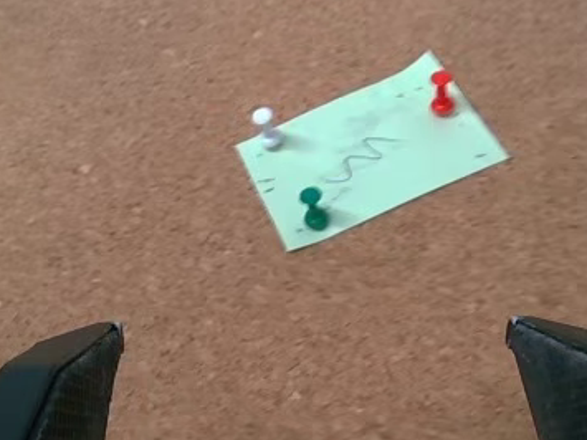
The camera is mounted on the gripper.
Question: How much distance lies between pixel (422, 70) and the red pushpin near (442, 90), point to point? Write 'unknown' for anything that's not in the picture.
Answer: roughly 0.8 in

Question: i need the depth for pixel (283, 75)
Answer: roughly 9.7 in

